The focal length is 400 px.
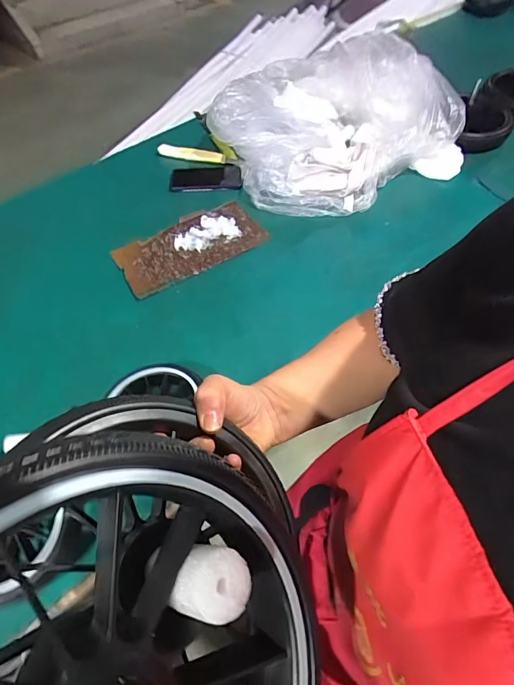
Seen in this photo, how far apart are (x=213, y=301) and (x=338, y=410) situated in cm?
39.6

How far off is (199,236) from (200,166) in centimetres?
24.4

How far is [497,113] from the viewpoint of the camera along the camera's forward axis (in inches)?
36.90

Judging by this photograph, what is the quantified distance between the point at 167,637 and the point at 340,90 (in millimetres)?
1117

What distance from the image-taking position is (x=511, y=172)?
0.897 meters

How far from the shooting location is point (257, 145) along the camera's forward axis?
33.76 inches

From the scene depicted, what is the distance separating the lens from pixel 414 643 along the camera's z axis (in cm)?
23.4

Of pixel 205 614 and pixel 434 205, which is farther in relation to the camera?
pixel 434 205

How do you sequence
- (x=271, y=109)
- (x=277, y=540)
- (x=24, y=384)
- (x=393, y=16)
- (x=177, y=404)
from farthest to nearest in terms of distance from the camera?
1. (x=393, y=16)
2. (x=271, y=109)
3. (x=24, y=384)
4. (x=177, y=404)
5. (x=277, y=540)

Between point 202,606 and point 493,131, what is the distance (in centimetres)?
112.1

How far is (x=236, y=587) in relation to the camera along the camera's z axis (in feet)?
0.621

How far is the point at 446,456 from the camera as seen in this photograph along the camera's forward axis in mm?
227

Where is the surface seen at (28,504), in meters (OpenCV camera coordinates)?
(-0.091, 0.065, 0.159)

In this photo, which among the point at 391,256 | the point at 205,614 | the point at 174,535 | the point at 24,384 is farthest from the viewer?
the point at 391,256

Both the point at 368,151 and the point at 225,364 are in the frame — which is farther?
the point at 368,151

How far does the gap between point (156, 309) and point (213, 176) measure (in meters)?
0.405

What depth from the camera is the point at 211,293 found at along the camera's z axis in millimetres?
742

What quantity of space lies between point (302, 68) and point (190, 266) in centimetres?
60.7

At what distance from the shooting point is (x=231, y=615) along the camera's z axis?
0.598ft

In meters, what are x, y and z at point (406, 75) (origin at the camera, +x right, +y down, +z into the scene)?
(0.330, -0.590, 0.880)

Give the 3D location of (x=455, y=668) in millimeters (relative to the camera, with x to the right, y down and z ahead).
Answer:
(104, 170, 208)

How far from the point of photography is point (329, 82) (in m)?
0.973

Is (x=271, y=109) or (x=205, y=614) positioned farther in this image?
(x=271, y=109)
